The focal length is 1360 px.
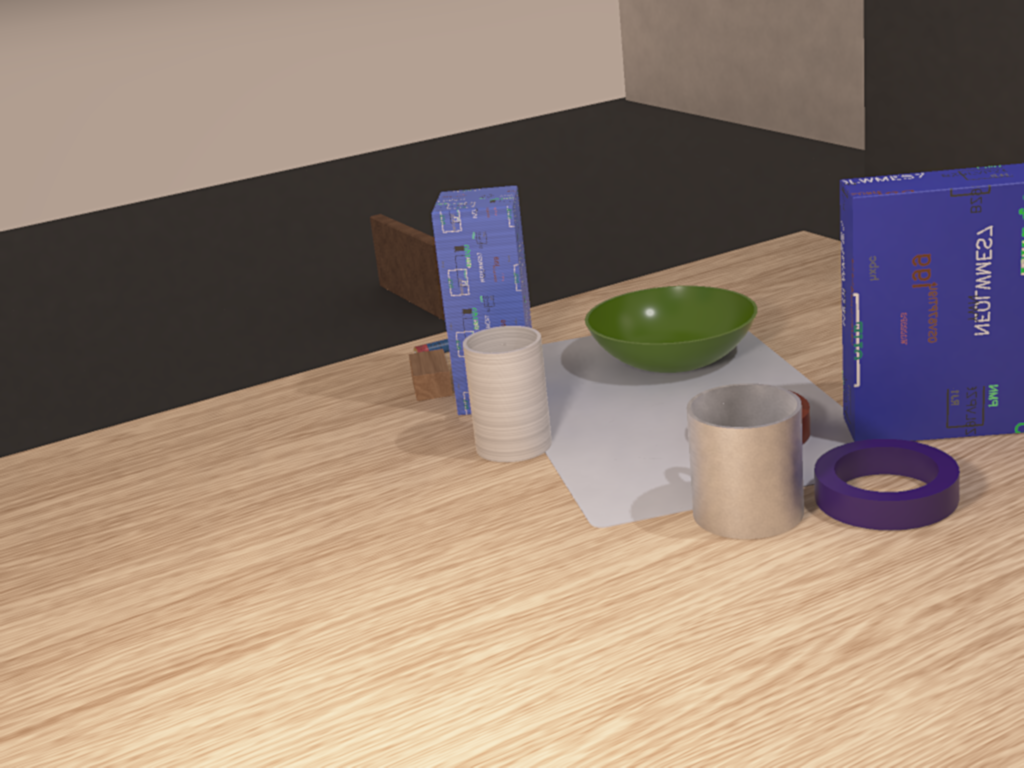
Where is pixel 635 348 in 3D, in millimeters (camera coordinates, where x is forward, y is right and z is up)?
(1261, 114, 33)

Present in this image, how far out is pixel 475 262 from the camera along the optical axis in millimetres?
1205

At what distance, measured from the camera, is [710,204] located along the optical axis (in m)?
4.547

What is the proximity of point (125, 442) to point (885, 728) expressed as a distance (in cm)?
78.6

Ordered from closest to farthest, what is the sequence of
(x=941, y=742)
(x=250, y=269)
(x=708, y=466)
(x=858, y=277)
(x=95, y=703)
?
(x=941, y=742)
(x=95, y=703)
(x=708, y=466)
(x=858, y=277)
(x=250, y=269)

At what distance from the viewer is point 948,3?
153.7 cm

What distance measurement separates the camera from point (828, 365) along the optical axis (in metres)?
1.285

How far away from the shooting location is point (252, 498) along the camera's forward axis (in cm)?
114.8

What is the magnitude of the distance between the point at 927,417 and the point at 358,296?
302.8 cm

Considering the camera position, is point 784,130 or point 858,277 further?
point 784,130

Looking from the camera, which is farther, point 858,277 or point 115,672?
point 858,277

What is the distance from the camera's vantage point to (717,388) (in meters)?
1.033

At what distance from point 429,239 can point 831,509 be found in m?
2.772

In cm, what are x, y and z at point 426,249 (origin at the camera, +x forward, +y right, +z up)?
(369.6, -23.2, 36.5)

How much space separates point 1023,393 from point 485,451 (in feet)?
1.451

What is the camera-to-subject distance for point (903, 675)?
824 millimetres

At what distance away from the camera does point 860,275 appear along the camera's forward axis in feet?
3.489
